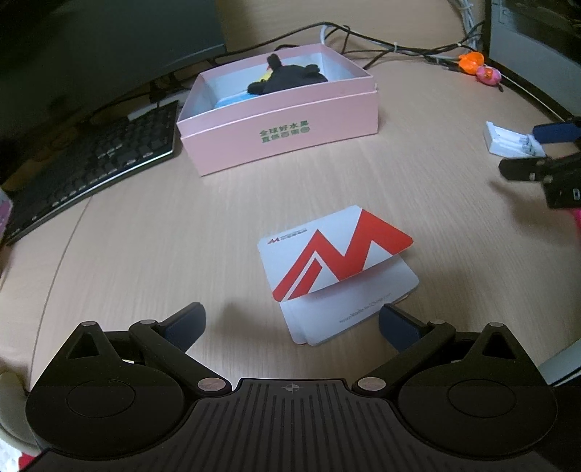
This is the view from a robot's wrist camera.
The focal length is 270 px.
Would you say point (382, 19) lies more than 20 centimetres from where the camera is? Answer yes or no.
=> Yes
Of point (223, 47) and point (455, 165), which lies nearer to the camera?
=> Point (455, 165) is closer to the camera.
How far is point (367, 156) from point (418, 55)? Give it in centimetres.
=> 37.1 centimetres or so.
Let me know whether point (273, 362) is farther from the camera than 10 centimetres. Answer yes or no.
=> Yes
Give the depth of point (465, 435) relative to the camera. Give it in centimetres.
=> It's 3.6 centimetres away.
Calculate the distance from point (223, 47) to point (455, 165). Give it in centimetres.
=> Somewhere around 33.8 centimetres.
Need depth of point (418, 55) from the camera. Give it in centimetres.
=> It's roughly 40.2 centimetres from the lens.
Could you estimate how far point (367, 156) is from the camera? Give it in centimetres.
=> Close to 24.5 centimetres.
